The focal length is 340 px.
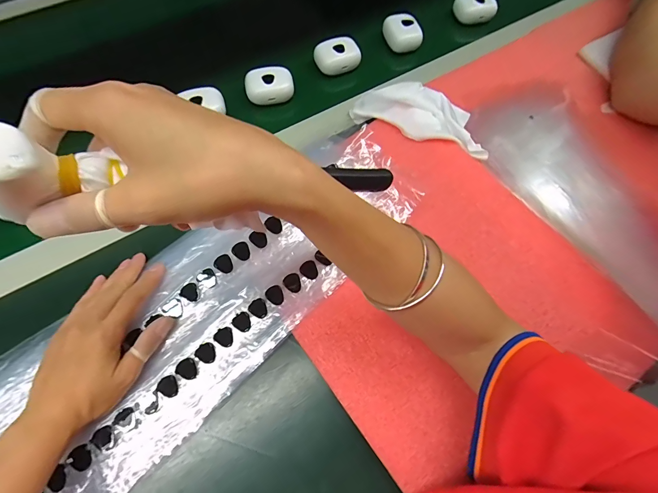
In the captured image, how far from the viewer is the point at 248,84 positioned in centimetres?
41.8

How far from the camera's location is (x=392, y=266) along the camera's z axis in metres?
0.191

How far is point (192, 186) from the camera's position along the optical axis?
13.7 cm

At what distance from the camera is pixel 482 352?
23.6 centimetres

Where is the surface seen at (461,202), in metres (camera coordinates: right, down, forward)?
(0.137, -0.045, 0.348)

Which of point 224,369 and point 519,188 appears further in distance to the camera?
point 519,188

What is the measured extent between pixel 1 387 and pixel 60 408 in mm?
84

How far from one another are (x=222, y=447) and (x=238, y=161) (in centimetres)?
24.1

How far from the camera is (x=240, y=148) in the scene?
5.38 inches

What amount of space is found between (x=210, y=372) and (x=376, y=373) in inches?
5.55

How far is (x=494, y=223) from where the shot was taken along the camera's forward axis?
1.112 feet

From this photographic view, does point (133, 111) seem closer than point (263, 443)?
Yes

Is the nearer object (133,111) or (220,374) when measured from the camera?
(133,111)

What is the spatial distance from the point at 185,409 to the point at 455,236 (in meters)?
0.289

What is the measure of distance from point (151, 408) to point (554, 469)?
28.2 cm

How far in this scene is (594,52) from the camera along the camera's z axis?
438mm

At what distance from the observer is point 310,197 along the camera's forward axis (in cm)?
15.0

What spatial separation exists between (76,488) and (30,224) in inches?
8.88

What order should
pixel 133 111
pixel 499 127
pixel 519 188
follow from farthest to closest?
pixel 499 127, pixel 519 188, pixel 133 111

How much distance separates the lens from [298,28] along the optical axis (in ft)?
3.082

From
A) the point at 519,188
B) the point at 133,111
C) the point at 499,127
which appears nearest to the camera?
the point at 133,111

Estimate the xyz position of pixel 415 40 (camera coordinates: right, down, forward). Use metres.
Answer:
(0.117, -0.279, 0.456)

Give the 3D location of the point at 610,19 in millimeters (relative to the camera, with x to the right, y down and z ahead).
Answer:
(365, -294, 437)
